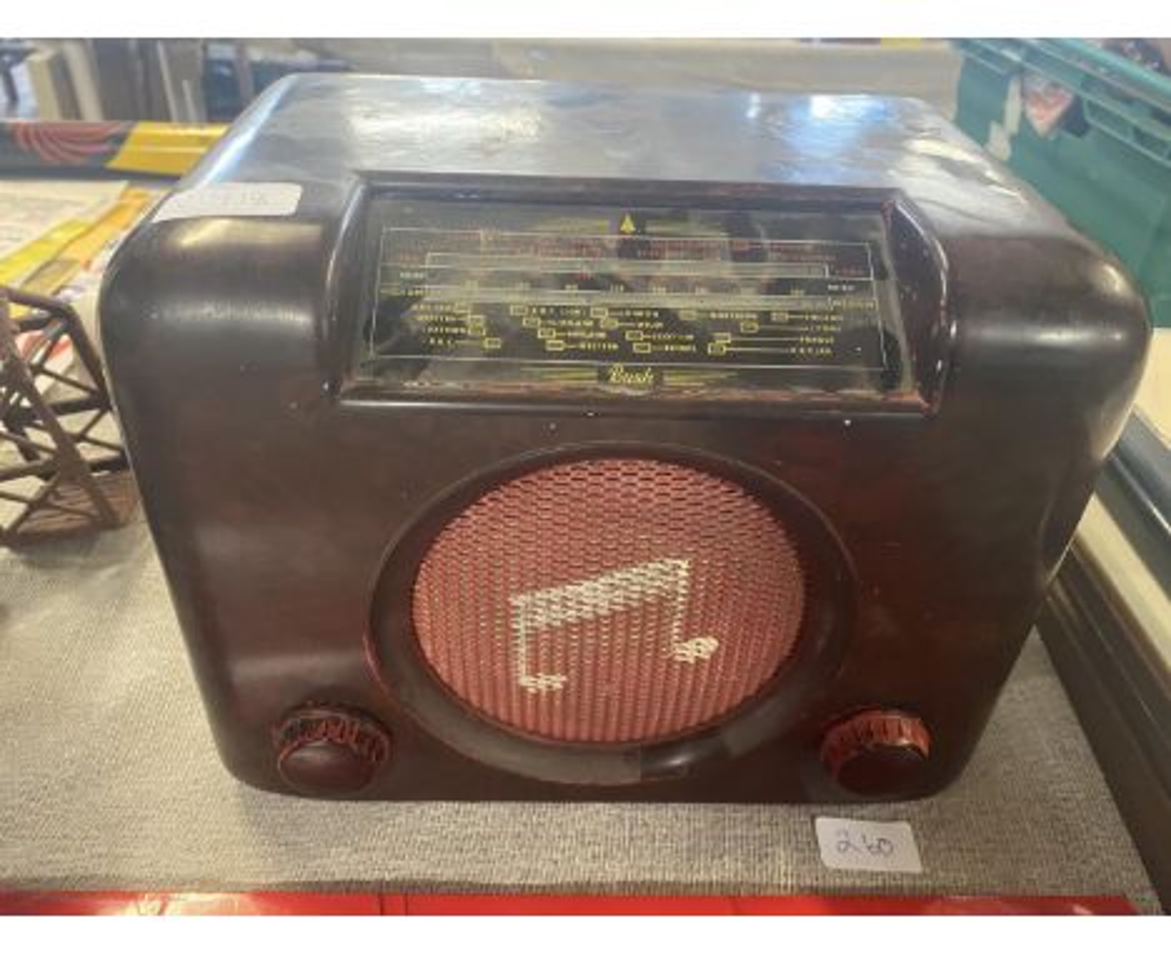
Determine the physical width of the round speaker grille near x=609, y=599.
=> about 135 mm
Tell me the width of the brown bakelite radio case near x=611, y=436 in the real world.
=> about 320 mm
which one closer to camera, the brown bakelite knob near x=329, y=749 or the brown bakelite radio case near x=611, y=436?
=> the brown bakelite radio case
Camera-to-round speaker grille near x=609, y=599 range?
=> about 529 mm
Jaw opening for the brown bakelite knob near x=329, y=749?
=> about 40 mm
